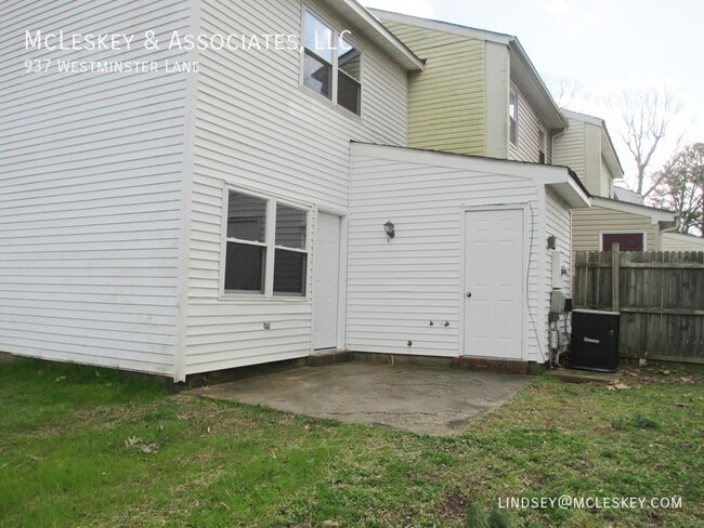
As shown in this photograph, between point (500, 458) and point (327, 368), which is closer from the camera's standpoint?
point (500, 458)

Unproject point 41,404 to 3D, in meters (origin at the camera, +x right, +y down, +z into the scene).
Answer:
(-3.10, 1.40, 5.17)

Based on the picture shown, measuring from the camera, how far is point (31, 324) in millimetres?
7195

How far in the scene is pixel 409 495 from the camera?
305 cm

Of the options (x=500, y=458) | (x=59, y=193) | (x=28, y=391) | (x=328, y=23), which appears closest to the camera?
(x=500, y=458)

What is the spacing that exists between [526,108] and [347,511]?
11.9m

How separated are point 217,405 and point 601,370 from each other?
561 cm

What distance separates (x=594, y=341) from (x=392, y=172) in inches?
160

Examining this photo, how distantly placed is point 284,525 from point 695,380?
7.02 m

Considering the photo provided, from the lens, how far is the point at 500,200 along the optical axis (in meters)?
7.71

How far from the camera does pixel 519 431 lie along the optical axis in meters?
4.32

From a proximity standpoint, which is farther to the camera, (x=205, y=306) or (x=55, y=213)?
(x=55, y=213)

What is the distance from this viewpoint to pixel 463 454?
12.2 ft

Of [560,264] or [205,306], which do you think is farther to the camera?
[560,264]

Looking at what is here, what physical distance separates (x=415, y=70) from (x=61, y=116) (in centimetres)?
701

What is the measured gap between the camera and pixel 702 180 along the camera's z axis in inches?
1177

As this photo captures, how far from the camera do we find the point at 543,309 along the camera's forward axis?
24.4ft

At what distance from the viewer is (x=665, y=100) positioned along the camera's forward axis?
31922 millimetres

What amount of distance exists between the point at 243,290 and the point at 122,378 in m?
1.71

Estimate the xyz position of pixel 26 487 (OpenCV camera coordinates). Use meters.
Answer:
(-1.98, 1.36, 3.15)

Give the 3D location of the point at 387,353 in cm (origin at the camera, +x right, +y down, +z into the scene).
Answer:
(57, 144, 838)

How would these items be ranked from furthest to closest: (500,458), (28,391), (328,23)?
(328,23) → (28,391) → (500,458)

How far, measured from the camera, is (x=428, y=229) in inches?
324
